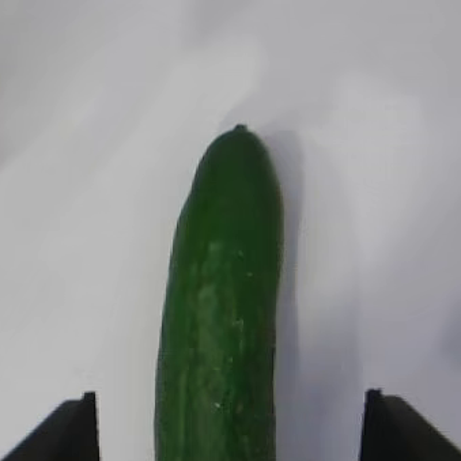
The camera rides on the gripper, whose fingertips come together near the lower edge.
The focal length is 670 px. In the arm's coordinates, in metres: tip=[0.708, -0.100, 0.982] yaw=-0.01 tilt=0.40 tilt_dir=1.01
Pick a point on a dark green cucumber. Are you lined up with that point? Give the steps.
Dark green cucumber: at (215, 361)
Where the gripper would land: (138, 333)
Error right in the image ≈ 0.020 m
Error up in the image ≈ -0.004 m
Image right, in the arm's axes = (cos(yaw), sin(yaw)) = (cos(-0.01), sin(-0.01)) = (1.000, -0.010)
Image up, in the arm's axes = (-sin(yaw), cos(yaw)) = (0.010, 1.000)
Move = error right × image right + error up × image up = 0.020 × (1.000, -0.010) + (-0.004) × (0.010, 1.000) = (0.020, -0.004) m
New position = tip + move = (0.708, -0.100) + (0.020, -0.004) = (0.728, -0.104) m
Length of the move = √(0.020² + (-0.004)²) = 0.02040 m
Lined up (within 0.02 m)? 0.02040 ≥ 0.02, so no
